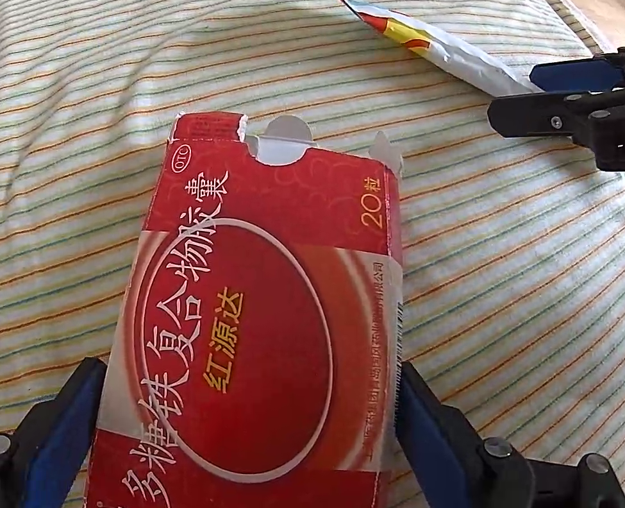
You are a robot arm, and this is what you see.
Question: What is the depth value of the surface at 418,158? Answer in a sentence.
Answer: In this image, the depth of the surface at 418,158 is roughly 15.8 cm.

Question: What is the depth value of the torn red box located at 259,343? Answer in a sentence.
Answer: In this image, the depth of the torn red box located at 259,343 is roughly 9.7 cm.

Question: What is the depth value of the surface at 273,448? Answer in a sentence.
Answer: In this image, the depth of the surface at 273,448 is roughly 8.6 cm.

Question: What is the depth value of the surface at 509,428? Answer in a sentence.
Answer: In this image, the depth of the surface at 509,428 is roughly 12.4 cm.

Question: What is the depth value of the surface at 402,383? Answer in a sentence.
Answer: In this image, the depth of the surface at 402,383 is roughly 10.3 cm.

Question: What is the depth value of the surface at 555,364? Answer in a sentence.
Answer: In this image, the depth of the surface at 555,364 is roughly 13.6 cm.

